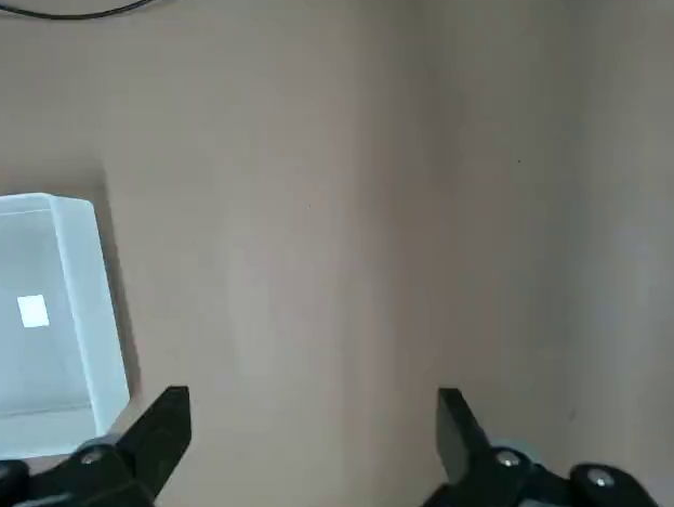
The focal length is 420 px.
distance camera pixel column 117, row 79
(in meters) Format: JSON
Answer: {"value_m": 0.56}
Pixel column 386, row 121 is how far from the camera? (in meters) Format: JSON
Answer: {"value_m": 0.58}
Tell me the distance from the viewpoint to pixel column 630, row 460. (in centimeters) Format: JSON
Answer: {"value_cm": 65}
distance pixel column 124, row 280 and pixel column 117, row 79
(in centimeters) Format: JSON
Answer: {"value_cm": 27}
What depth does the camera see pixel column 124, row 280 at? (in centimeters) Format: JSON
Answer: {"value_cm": 59}
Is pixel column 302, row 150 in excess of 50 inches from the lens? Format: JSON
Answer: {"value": false}
